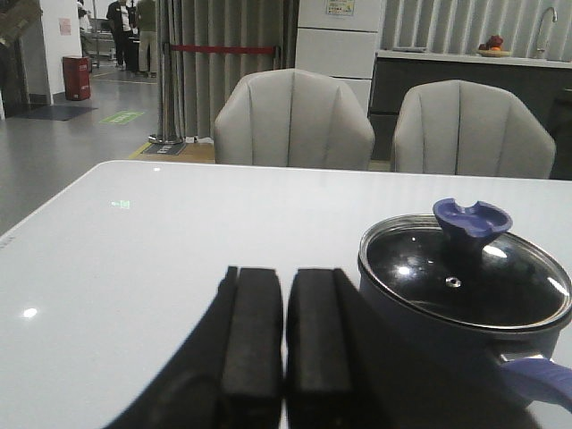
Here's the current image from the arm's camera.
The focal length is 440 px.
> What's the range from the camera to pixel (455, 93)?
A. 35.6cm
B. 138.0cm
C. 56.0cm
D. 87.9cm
B
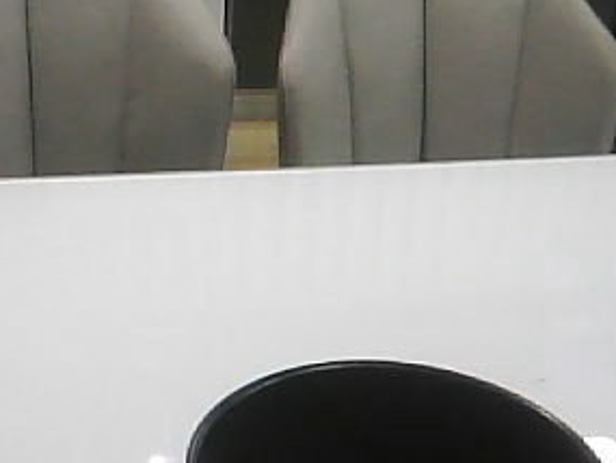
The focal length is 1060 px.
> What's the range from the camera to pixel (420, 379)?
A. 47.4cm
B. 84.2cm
A
